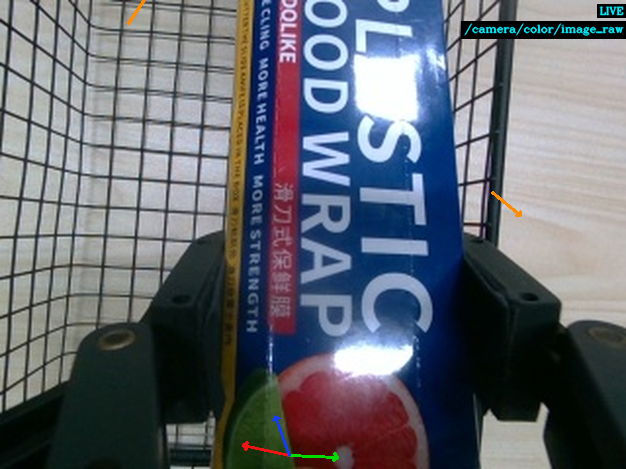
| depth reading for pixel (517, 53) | 20.3 cm. |
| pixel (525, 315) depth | 6.9 cm. |
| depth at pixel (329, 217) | 8.2 cm. |
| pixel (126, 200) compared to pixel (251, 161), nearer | Pixel (251, 161). |
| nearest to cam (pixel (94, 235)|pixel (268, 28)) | Pixel (268, 28). |
